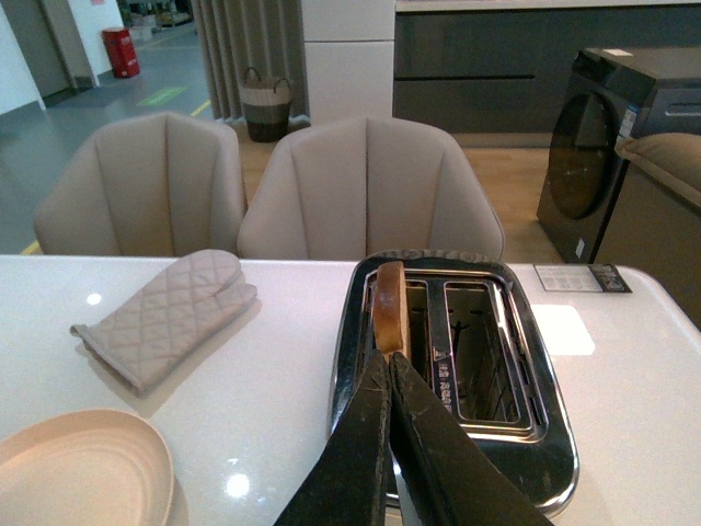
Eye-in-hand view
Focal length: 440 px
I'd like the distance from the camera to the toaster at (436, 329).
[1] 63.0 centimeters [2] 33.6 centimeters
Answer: [2]
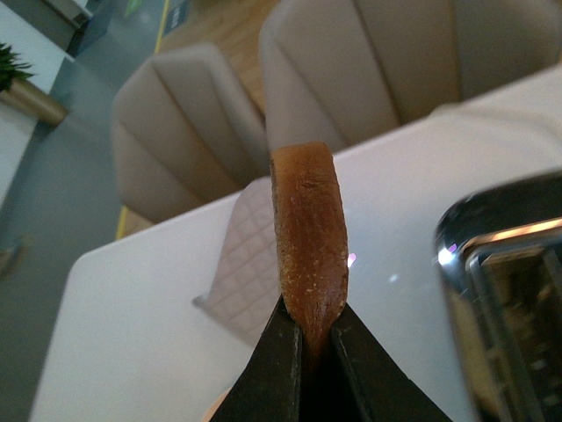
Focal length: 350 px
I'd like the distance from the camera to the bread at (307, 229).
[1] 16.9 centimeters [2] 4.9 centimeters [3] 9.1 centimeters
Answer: [3]
